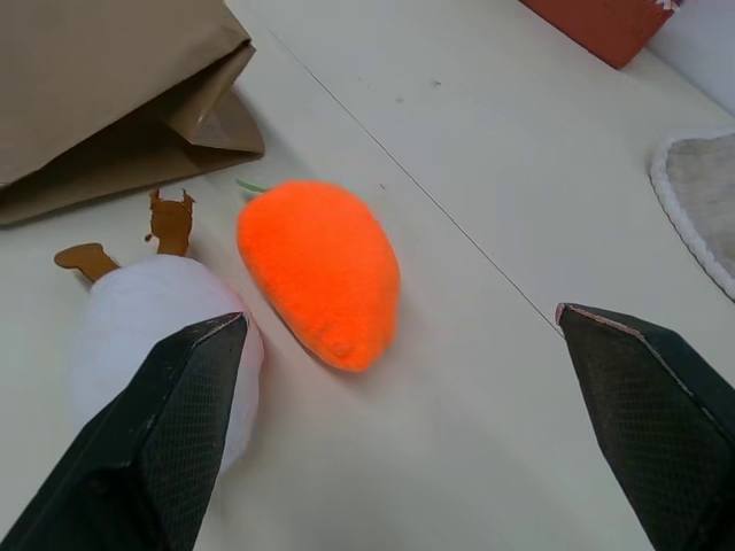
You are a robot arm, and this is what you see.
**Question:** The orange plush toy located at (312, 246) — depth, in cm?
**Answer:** ~19.5 cm

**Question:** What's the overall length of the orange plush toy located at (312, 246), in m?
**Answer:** ~0.088 m

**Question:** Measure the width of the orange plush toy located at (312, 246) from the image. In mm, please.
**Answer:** ~59 mm

